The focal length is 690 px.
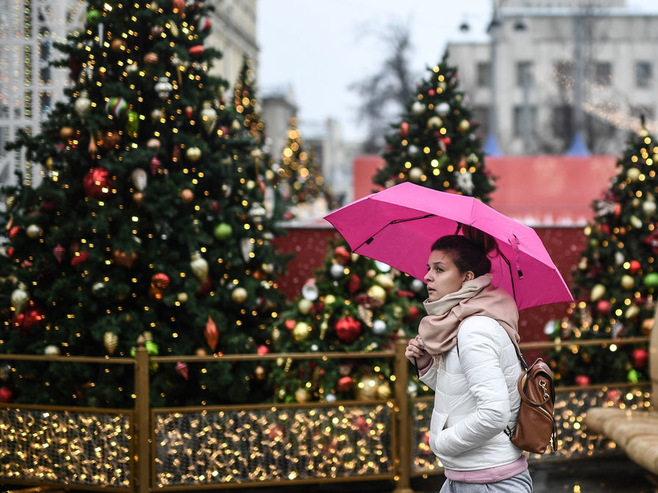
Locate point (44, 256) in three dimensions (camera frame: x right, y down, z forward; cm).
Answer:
(-249, 8, 615)

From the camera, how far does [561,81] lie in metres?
41.0

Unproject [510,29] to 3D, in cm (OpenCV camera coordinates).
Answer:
(1297, -1556, 4932)

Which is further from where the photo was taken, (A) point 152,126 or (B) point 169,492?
(A) point 152,126

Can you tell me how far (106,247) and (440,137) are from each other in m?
3.92

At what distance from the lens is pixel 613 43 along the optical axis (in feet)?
161

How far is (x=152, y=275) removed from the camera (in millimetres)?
6098

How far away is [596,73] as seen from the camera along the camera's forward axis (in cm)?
4757

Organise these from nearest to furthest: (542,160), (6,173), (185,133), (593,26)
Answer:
(185,133)
(6,173)
(542,160)
(593,26)

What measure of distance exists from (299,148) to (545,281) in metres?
22.9

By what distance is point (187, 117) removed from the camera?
6374 millimetres

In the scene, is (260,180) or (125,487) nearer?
(125,487)

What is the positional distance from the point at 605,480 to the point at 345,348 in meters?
2.34

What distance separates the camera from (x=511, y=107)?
4979 centimetres

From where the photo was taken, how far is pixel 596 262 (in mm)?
7148

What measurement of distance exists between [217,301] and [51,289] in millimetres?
1410

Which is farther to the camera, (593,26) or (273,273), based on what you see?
(593,26)

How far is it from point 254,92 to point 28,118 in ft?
33.3

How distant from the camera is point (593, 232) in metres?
7.18

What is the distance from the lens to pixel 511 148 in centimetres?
4932

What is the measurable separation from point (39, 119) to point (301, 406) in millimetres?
5471

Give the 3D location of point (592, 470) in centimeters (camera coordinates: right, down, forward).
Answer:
(221, 188, 577)

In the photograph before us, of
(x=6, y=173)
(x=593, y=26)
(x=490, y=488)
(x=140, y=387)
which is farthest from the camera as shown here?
(x=593, y=26)
